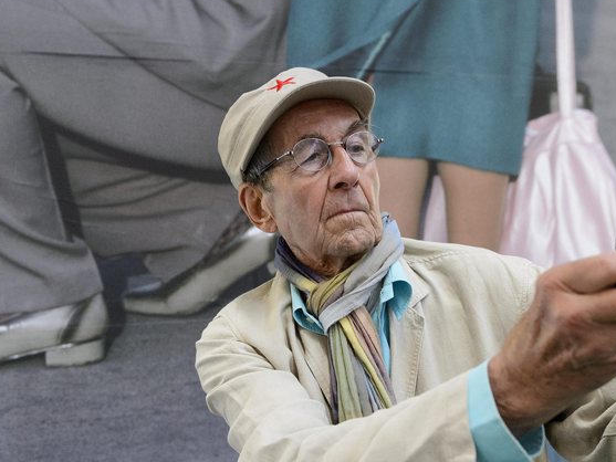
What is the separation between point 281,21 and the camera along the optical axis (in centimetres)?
226

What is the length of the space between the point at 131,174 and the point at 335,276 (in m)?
1.10

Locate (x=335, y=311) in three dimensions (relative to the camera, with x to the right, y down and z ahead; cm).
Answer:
(4, 12, 119)

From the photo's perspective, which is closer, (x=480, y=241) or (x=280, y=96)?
(x=280, y=96)

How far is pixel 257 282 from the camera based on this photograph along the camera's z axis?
2284 mm

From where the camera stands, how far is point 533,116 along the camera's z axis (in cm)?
250

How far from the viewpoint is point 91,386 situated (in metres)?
2.11

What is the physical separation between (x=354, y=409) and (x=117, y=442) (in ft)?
3.82

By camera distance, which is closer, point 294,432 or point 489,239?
point 294,432

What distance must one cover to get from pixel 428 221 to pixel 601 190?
596 mm

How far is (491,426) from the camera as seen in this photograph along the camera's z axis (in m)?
0.69

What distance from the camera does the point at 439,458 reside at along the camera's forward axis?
71 cm

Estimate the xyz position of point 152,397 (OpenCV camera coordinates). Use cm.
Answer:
(-41, 43, 216)

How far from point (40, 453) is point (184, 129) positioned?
0.90 m

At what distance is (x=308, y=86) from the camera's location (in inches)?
48.0

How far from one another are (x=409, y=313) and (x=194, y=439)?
1.14 metres

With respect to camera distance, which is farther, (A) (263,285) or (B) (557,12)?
(B) (557,12)

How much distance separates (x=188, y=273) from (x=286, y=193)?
977 millimetres

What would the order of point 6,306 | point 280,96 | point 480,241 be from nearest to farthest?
point 280,96
point 6,306
point 480,241

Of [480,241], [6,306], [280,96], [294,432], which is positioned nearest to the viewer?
[294,432]

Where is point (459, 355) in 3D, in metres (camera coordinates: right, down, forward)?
(0.23, 0.19, 1.23)

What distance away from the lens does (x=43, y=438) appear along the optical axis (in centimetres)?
206

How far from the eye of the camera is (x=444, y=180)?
2.43 meters
